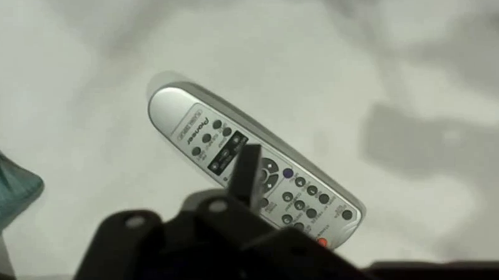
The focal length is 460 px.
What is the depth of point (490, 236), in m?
0.34
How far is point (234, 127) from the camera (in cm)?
30.7
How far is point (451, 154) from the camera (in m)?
0.32
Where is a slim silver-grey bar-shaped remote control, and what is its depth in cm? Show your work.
Pixel: (303, 190)
Endpoints: (154, 87), (348, 238)
Size in the image = sqrt((348 - 154)^2 + (238 - 87)^2) = 246 px
True size ≈ 17.5 cm
Distance = focal length * true size / size in the image = 460 * 17.5 / 246 = 32.7 cm
